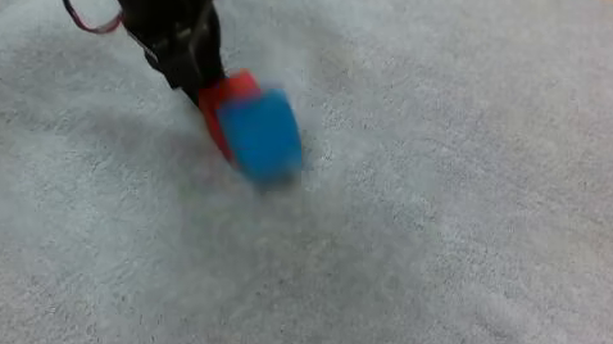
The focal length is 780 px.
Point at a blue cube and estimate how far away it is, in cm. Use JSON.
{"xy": [263, 134], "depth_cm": 48.5}
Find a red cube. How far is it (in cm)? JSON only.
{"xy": [225, 98], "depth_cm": 50.5}
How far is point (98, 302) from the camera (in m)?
0.482
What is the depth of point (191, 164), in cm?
54.6
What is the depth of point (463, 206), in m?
0.491
